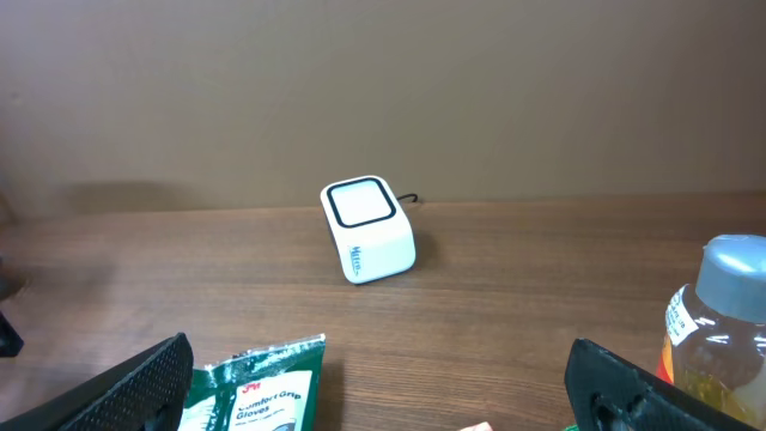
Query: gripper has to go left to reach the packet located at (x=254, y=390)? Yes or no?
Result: Yes.
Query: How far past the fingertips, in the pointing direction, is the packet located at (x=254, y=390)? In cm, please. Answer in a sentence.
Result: The forward distance from the fingertips along the approach axis to the packet located at (x=254, y=390) is 14.1 cm.
